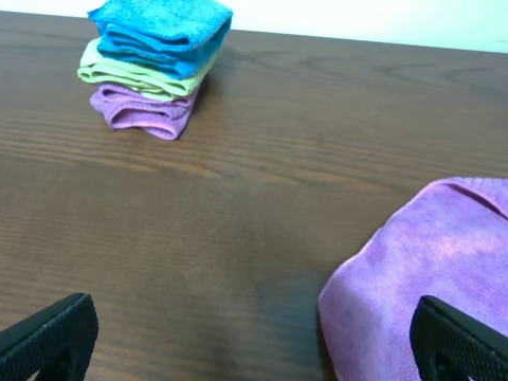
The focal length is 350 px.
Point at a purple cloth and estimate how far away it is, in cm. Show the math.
Position in the image: (129, 110)
Endpoints: (96, 109), (190, 114)
Apparent size = √((190 - 96)² + (114 - 109)²) = 94 px
Actual size ≈ 9.5 cm
Depth = focal length · actual size / apparent size = 350 · 9.5 / 94 = 35.4 cm
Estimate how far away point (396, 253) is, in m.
0.26
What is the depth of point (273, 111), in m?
0.40
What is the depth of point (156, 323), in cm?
22.2
